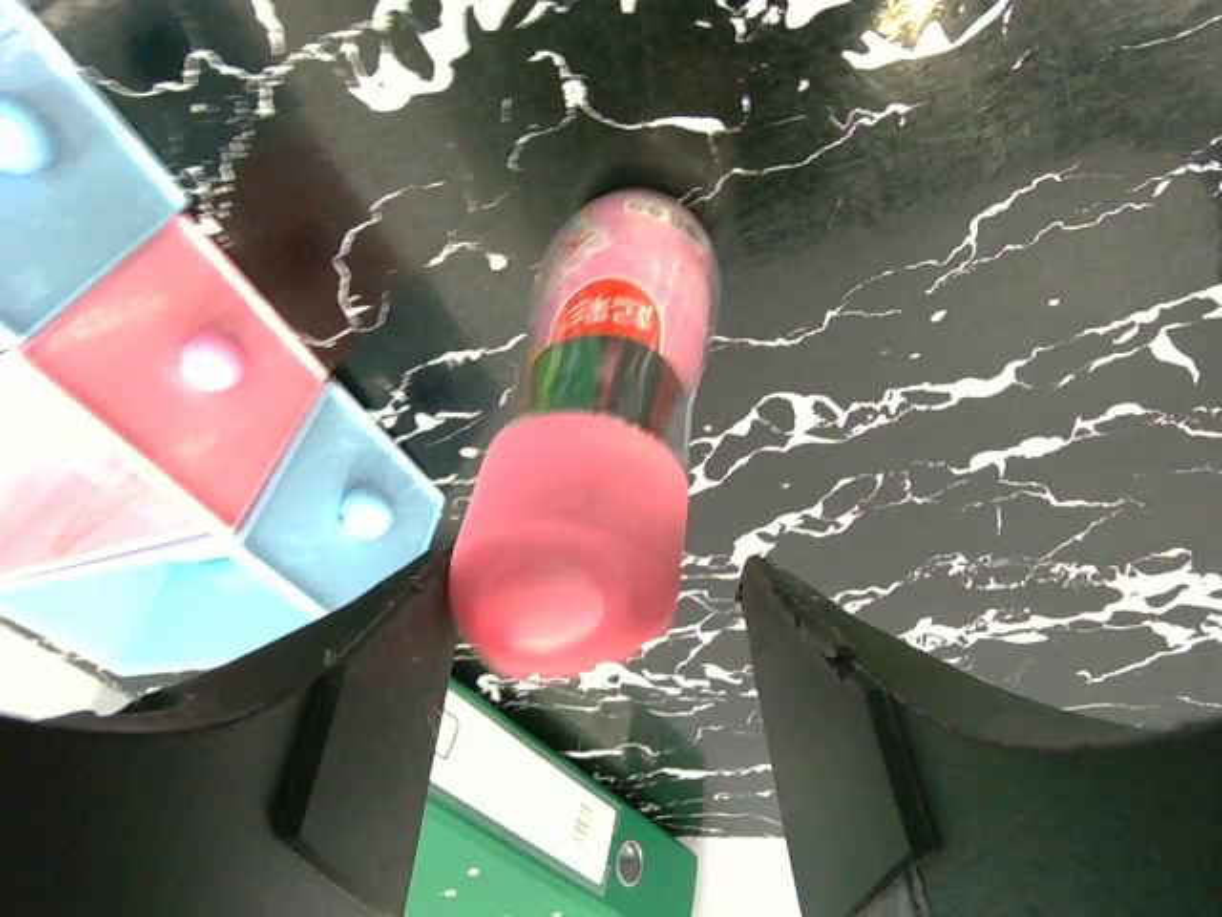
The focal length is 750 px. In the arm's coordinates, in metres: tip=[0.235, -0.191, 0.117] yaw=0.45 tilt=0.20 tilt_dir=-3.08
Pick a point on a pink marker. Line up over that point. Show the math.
Pink marker: pixel (569, 539)
Where the gripper would land: (604, 562)
Offset right in the picture: about -0.003 m
Offset up in the picture: about 0.024 m
Picture right, in the arm's axes = (cos(yaw), sin(yaw)) = (cos(0.45), sin(0.45)) = (0.900, 0.435)
Picture up, in the arm's axes = (-sin(yaw), cos(yaw)) = (-0.435, 0.900)
Move = offset right * picture right + offset up * picture up = -0.003 * (0.900, 0.435) + 0.024 * (-0.435, 0.900) = (-0.013, 0.020) m
Goal = tip + move = (0.235, -0.191) + (-0.013, 0.020) = (0.222, -0.171) m
Distance to move = sqrt((-0.013)^2 + 0.020^2) = 0.024 m
Lined up already (within 0.02 m)? 0.024 >= 0.02, so no
